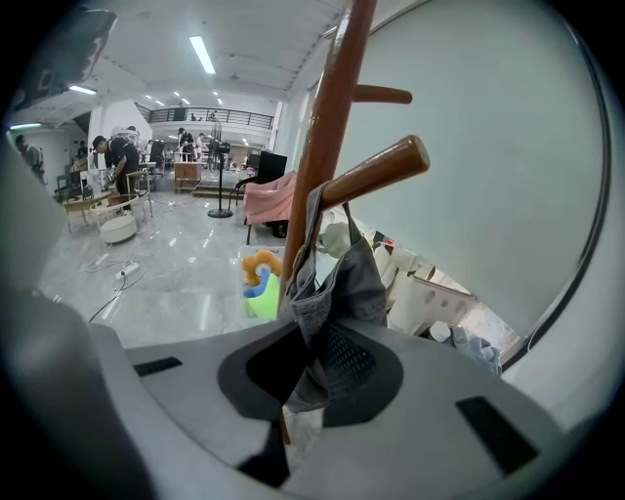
Q1. Measure how far point (199, 326) and point (231, 205) are from each other. In feet, please. Return JSON.
A1. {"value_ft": 9.3}

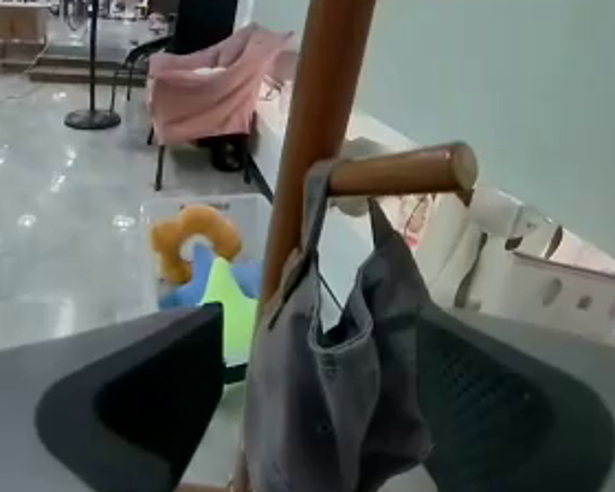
Q2. Measure how far point (102, 124) and point (396, 106) are from each other. In feet, please. Return JSON.
A2. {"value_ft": 7.3}

